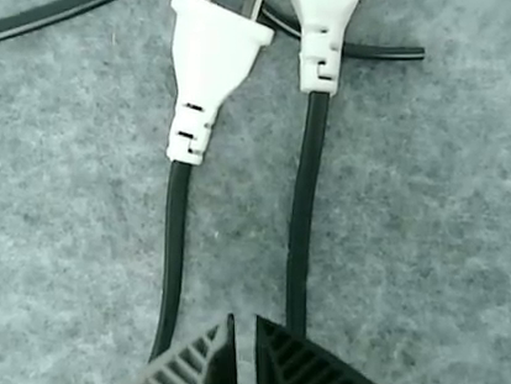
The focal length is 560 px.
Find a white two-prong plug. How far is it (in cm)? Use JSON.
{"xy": [212, 57], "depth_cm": 11.1}
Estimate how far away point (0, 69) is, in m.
0.121
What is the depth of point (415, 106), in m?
0.121
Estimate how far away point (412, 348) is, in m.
0.130
